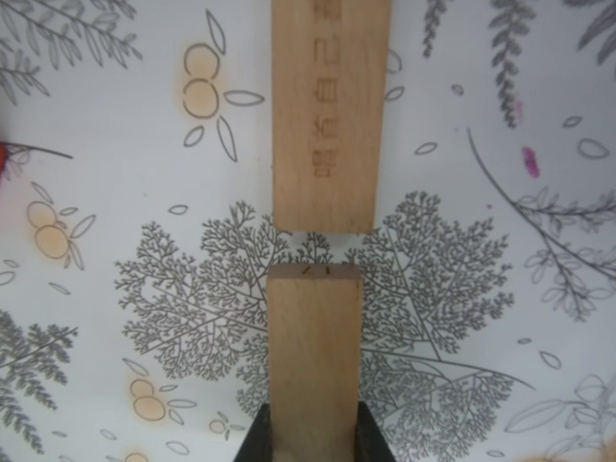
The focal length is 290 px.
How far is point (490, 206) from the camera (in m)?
0.08
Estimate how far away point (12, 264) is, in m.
0.09
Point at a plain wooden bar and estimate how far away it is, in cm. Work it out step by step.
Position in the image: (315, 352)
Edge pixels: (270, 387), (358, 387)
Apparent span = 358 - 270 = 88 px
True span ~ 2.5 cm
Depth = focal length * true span / apparent span = 290 * 2.5 / 88 = 8.2 cm
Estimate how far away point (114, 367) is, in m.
0.10
